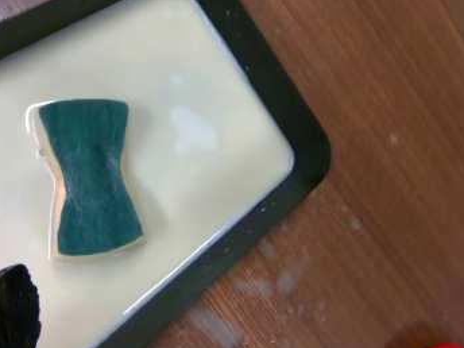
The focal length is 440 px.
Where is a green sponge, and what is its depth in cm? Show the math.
Pixel: (95, 176)
Endpoints: (75, 99), (95, 256)
Size in the image = √((95 - 75)² + (256 - 99)²) = 158 px
True size ≈ 8.8 cm
Depth = focal length × true size / size in the image = 440 × 8.8 / 158 = 24.5 cm
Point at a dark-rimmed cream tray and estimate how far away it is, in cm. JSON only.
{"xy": [269, 92], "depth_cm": 32.5}
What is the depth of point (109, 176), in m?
0.251
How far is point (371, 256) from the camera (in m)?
0.366
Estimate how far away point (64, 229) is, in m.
0.240
